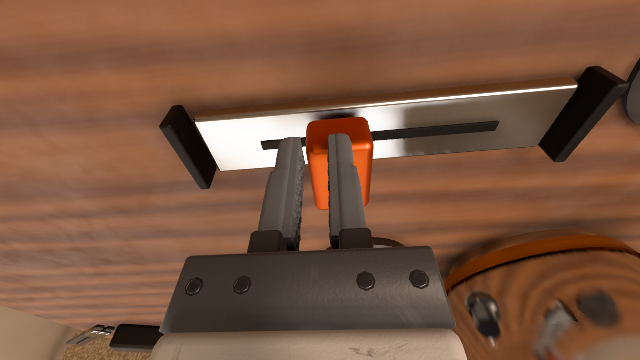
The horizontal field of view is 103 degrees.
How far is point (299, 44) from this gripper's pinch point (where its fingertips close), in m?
0.062

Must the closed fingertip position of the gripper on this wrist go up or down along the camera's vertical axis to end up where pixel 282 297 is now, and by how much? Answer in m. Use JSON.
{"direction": "down", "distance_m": 0.045}

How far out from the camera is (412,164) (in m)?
0.215

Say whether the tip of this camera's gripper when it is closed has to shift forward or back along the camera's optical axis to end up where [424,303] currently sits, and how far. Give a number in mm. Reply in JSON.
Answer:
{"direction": "back", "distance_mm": 70}

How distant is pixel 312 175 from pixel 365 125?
0.040 metres

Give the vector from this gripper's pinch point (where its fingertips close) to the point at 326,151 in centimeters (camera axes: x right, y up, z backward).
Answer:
(0.5, -0.2, -0.2)

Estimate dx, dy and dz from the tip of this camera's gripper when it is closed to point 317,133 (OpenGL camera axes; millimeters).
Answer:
(1, 9, -8)

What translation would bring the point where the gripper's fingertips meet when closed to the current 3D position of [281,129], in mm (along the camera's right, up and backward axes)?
(-24, 17, -42)

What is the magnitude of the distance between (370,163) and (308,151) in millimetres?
34

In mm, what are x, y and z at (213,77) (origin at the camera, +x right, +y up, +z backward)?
(-65, 62, -156)

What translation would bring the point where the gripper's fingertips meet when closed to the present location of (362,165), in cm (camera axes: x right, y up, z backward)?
(2.5, -0.8, -0.9)

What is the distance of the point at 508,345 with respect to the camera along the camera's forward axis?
24.4 centimetres

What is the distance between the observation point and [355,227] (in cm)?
8.6

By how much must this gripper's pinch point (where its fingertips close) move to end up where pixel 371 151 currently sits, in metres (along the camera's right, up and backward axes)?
(0.029, -0.001, -0.004)

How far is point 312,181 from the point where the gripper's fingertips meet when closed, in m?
0.027

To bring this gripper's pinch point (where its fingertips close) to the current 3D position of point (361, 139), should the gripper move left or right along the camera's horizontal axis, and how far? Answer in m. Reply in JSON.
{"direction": "right", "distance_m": 0.023}

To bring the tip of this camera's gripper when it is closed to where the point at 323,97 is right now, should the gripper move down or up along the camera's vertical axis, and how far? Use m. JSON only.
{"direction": "up", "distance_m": 0.038}

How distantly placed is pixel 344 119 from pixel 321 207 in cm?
5.8

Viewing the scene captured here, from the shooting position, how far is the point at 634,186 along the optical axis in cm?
24.4

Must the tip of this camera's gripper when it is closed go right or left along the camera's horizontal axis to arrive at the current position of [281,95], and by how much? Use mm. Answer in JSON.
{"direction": "left", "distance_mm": 23}
